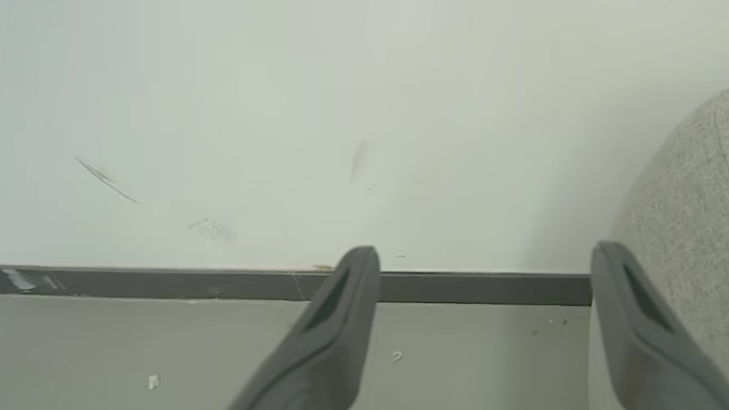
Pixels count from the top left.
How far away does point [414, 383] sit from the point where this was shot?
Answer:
Looks like 48.7 centimetres.
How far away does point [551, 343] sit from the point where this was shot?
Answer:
Looks like 48.8 centimetres.
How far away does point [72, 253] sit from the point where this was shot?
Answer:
Looks like 63.8 centimetres.
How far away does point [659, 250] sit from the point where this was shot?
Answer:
Looks like 19.8 centimetres.
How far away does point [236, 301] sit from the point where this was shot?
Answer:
Looks like 61.5 centimetres.
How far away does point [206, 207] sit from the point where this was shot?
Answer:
Looks like 53.7 centimetres.
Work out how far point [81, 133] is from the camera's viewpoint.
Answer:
I'd estimate 51.0 centimetres.
